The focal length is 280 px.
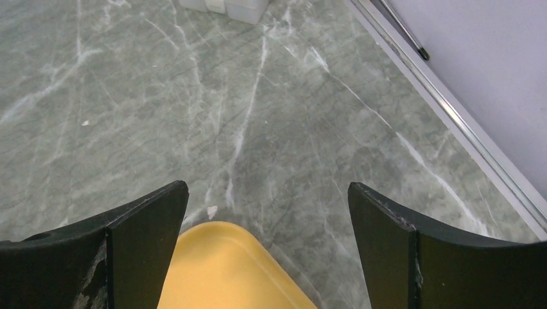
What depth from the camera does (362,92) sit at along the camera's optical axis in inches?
9.42

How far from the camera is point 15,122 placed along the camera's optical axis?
0.231 metres

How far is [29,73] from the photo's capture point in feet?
0.825

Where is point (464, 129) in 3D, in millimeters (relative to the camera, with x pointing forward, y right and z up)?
(228, 152, 19)

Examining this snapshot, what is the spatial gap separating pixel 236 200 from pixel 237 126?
61 mm

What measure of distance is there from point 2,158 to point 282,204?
224 millimetres

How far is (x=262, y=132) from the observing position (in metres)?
0.225

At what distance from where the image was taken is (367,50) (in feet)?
0.844

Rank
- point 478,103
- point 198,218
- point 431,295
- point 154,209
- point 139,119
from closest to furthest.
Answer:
point 431,295 → point 154,209 → point 198,218 → point 139,119 → point 478,103

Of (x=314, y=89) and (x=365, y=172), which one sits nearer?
(x=365, y=172)

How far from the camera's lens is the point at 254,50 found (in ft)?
0.849

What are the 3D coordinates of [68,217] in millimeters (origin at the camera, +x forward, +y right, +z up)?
(200, -152, -47)

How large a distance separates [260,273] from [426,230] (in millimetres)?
129

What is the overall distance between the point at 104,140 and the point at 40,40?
5.46 inches

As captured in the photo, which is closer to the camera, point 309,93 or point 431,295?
point 431,295

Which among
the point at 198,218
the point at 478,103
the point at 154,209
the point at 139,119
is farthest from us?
the point at 478,103

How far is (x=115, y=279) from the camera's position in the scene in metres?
0.081

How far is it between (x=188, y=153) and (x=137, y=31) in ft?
0.476

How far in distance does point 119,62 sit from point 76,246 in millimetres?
238

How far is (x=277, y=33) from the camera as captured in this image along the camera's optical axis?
0.876 ft

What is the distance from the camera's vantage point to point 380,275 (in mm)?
101

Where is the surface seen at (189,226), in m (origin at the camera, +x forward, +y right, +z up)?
(0.197, -0.063, -0.052)

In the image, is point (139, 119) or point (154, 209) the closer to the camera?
point (154, 209)
